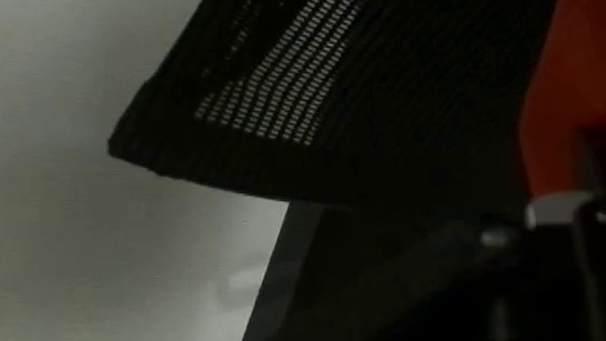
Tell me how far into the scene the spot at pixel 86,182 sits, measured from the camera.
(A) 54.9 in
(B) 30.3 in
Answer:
(A)
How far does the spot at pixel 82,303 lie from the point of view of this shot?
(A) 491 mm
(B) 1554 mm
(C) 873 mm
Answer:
(B)
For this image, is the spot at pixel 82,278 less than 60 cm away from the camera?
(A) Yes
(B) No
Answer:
(B)
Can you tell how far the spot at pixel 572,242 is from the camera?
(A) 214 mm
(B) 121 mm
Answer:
(B)
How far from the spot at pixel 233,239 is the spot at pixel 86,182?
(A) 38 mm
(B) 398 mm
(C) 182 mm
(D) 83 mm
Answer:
(B)
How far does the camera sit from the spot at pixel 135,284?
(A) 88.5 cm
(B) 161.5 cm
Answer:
(B)
